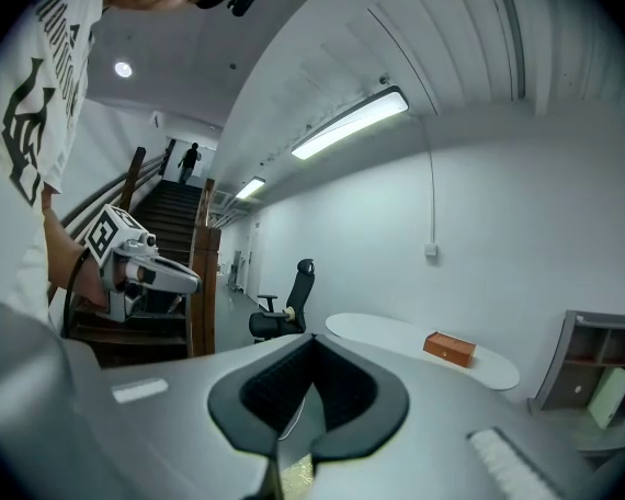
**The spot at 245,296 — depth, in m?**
approx. 4.00 m

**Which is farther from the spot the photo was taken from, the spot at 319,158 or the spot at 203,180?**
the spot at 203,180

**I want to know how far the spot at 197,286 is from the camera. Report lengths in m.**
approx. 0.20 m

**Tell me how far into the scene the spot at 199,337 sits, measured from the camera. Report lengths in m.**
approx. 0.95 m

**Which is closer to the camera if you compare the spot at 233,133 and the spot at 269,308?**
the spot at 233,133

